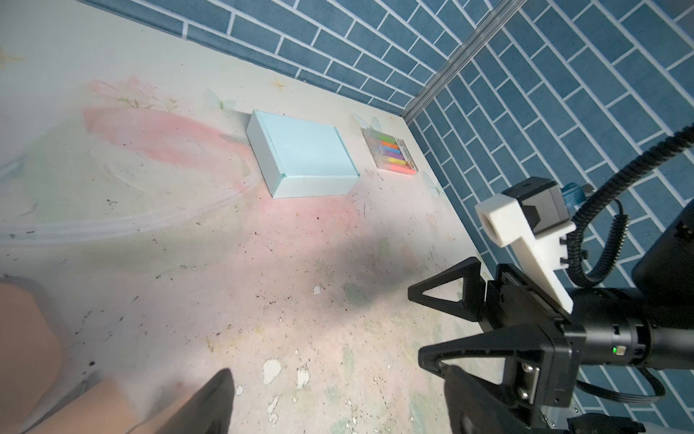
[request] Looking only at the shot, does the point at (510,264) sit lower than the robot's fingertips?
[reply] Nope.
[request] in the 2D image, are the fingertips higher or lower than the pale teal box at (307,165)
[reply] Lower.
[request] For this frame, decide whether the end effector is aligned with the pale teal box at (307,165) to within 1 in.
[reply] Nope.
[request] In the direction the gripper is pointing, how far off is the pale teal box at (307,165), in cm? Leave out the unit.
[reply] 29.0
